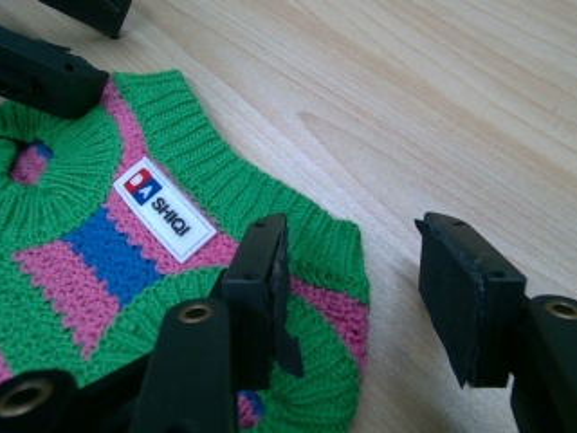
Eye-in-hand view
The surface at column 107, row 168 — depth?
13.7 cm
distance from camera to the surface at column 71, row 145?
14.5 cm
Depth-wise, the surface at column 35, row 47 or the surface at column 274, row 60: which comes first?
the surface at column 35, row 47
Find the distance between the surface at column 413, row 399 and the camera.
10.1 cm
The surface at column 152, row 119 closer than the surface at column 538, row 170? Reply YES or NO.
NO
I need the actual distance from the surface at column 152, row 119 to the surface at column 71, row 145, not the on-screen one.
3.0 cm
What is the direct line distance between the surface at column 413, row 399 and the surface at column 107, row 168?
12.0 cm
